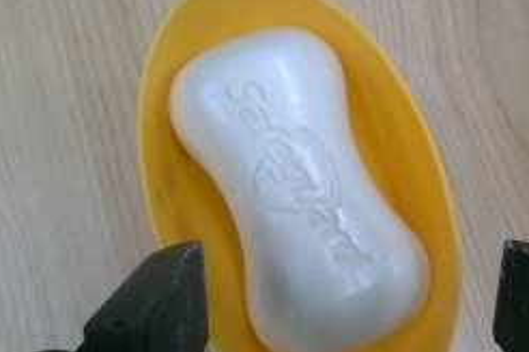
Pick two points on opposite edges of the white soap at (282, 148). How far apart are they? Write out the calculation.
True size ≈ 8.8 cm
Edges: (239, 39), (361, 344)
Size in pixels = sqrt((361 - 239)^2 + (344 - 39)^2) = 328 px
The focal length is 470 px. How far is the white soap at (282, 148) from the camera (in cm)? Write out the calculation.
Distance from the camera = focal length * true size / size in pixels = 470 * 8.8 / 328 = 12.6 cm
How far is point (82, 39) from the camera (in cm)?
18.4
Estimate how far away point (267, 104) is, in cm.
12.1
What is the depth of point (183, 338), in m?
0.084
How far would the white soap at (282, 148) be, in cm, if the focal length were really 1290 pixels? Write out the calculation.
Distance from the camera = focal length * true size / size in pixels = 1290 * 8.8 / 328 = 34.6 cm
